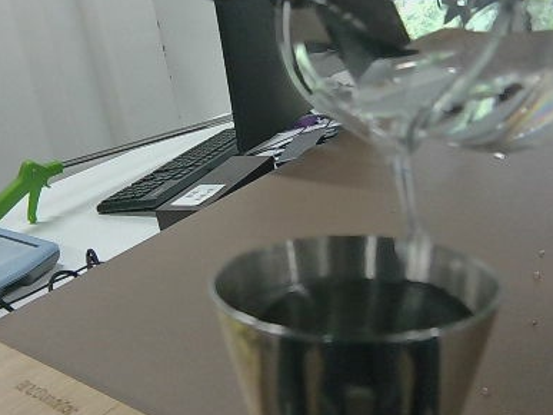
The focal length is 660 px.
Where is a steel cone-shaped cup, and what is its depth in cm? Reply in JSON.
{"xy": [323, 295], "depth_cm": 12.2}
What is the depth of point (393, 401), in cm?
9.9
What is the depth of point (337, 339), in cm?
9.4
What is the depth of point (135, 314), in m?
0.590
